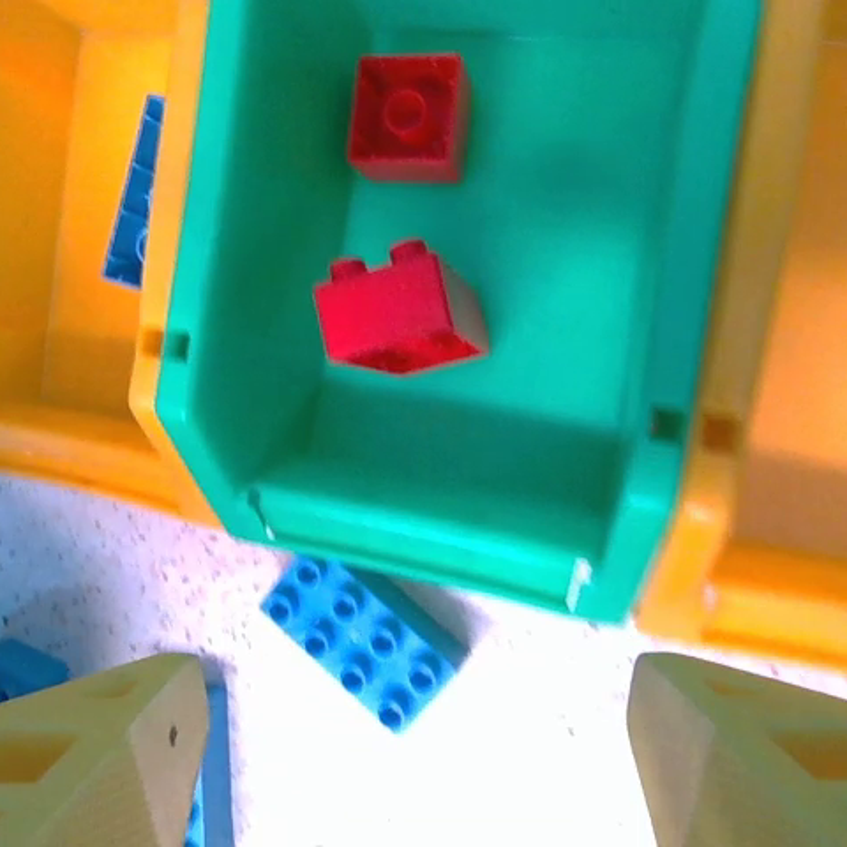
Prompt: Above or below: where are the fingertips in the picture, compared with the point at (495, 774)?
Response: above

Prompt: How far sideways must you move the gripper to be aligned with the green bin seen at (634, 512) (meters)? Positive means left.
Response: -0.045

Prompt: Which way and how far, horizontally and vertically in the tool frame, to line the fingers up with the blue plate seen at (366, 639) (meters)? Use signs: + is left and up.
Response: +0.015, -0.082

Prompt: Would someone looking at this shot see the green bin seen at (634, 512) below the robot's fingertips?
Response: no

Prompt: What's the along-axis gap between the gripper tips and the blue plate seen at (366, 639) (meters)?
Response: 0.096

